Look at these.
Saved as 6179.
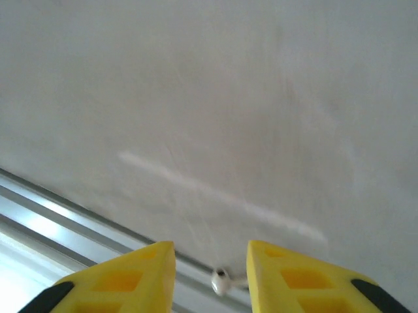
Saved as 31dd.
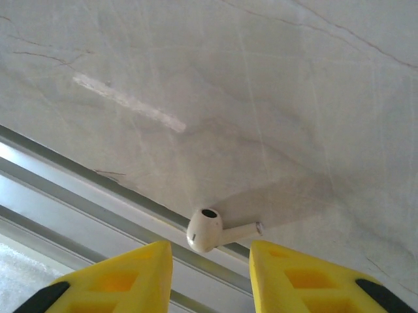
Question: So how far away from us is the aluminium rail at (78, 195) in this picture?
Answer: The camera is 4.8 in from the aluminium rail at (78, 195).

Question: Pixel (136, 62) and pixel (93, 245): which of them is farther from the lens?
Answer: Pixel (93, 245), by depth.

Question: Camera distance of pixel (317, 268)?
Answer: Roughly 2.7 in.

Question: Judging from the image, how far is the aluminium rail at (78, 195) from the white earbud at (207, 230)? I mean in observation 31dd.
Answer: About 2.6 in, straight-line.

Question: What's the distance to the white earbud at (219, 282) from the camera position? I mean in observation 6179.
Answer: Somewhere near 7.9 in.

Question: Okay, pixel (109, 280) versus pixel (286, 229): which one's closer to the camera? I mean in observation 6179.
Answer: Pixel (109, 280) is closer to the camera.

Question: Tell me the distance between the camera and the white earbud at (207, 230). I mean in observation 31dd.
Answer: It's 4.2 in away.

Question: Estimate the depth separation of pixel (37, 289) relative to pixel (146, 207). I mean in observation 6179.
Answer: 1.9 in farther.

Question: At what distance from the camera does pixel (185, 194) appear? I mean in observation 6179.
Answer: Looks like 7.8 in.

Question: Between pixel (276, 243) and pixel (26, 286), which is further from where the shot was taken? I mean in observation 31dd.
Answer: Pixel (26, 286) sits farther back.

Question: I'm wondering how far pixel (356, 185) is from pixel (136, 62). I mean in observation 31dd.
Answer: I get 3.8 in.

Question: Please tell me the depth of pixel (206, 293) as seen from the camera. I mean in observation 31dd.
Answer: Depth: 5.2 in.

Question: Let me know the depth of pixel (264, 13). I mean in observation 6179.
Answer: Around 6.4 in.

